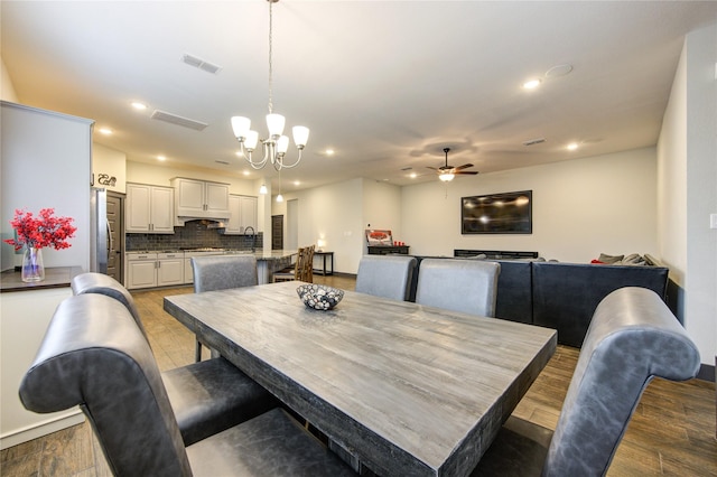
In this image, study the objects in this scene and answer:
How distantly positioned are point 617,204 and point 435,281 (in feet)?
18.7

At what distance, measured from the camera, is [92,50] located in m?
2.52

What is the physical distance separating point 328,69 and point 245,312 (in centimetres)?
240

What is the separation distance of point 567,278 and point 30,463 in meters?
4.22

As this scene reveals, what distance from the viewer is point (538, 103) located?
3475mm

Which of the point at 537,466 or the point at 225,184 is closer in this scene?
the point at 537,466

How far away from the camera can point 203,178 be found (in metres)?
6.96

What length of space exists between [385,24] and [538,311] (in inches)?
125

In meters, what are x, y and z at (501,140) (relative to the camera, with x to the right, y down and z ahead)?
(2.31, -1.59, 4.71)

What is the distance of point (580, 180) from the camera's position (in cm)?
585

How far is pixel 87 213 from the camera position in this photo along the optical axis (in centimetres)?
250

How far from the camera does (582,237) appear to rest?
581cm

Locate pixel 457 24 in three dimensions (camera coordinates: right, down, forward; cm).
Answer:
(75, -163, 221)

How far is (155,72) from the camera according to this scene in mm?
2824

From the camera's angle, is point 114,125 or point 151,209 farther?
point 151,209

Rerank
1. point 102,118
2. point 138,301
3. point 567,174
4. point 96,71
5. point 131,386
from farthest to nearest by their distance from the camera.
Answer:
point 567,174 > point 138,301 > point 102,118 > point 96,71 > point 131,386

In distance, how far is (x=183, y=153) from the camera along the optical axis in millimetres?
5473

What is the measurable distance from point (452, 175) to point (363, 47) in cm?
320

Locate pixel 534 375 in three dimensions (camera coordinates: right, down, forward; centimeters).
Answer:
(60, 47, 99)

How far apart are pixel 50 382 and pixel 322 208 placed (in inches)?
324

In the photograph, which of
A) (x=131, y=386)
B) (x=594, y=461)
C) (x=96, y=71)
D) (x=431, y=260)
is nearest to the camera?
(x=131, y=386)

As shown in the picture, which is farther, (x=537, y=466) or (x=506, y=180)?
(x=506, y=180)

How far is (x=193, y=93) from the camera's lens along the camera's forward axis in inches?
127
